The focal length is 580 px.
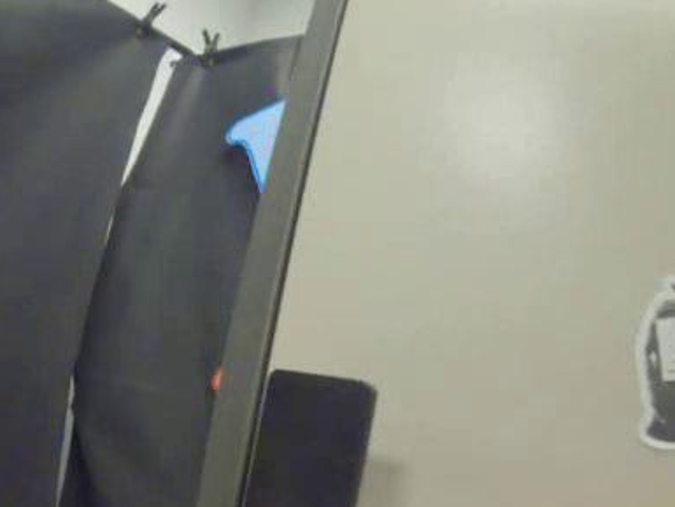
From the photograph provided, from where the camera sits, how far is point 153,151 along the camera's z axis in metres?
0.59

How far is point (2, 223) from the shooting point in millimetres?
518

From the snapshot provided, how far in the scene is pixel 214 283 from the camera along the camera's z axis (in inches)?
20.47

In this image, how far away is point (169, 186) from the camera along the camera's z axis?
0.56 metres

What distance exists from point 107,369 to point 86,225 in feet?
0.56

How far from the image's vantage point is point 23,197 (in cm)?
53.4

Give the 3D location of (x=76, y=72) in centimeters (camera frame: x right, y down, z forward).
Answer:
(-30.3, -26.2, 59.9)

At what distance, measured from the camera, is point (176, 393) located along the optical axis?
47.6 centimetres

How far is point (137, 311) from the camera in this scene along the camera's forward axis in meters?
0.51

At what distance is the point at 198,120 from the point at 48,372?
343mm

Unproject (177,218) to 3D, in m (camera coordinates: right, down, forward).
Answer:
(-0.157, -0.043, 0.548)

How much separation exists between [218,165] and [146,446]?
1.057 feet

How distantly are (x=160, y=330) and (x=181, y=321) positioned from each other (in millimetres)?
22

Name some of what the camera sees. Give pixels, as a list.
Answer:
- cabinet door (672,242)

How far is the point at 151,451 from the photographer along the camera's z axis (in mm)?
457
